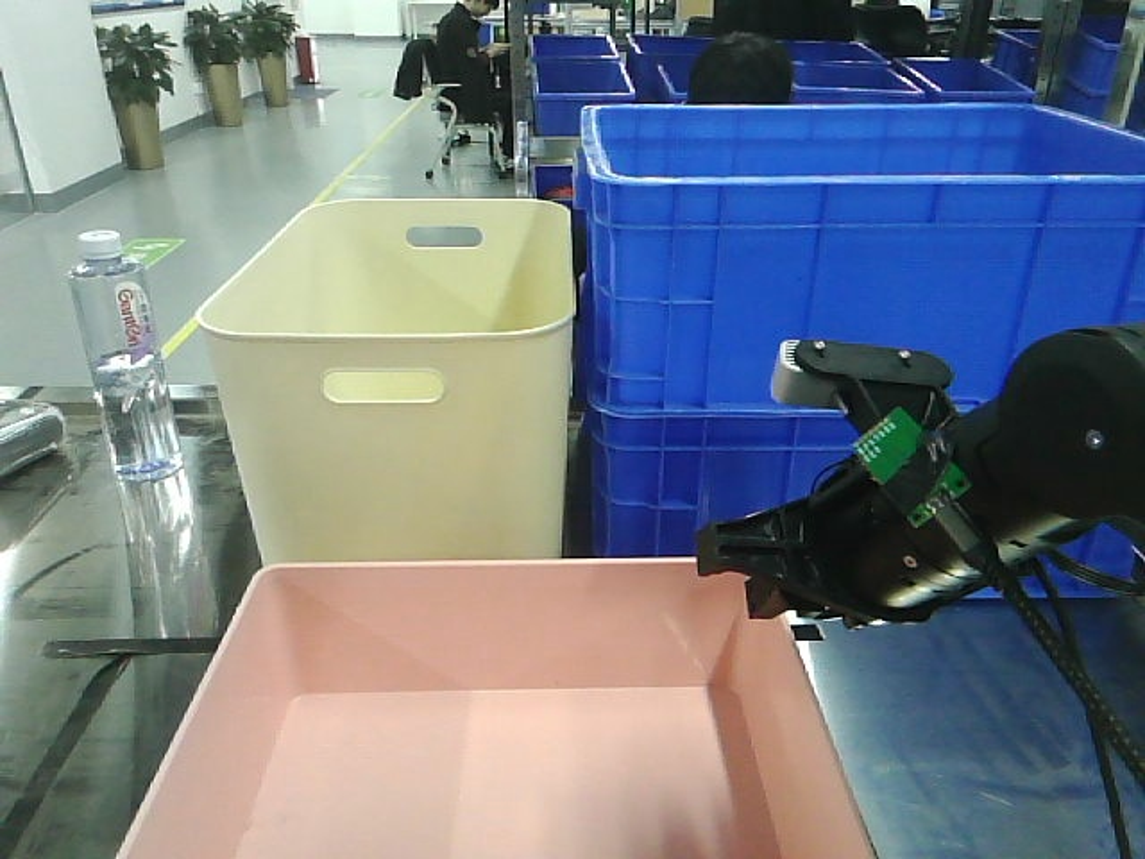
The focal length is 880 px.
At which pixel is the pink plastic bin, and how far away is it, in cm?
(505, 707), 58.3 cm
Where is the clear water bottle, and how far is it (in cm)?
(113, 292), 77.1 cm
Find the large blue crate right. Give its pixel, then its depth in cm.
(714, 238), 55.8 cm
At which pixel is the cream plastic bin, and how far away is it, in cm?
(396, 383), 94.6 cm
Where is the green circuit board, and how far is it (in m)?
(895, 444), 0.341 m
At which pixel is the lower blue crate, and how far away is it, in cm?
(653, 476), 63.8 cm
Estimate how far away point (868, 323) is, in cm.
58.8
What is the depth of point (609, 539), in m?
0.679
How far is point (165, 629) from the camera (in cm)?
66.0
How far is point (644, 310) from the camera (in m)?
0.580
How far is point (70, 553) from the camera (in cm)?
74.4
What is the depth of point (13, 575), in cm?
71.3
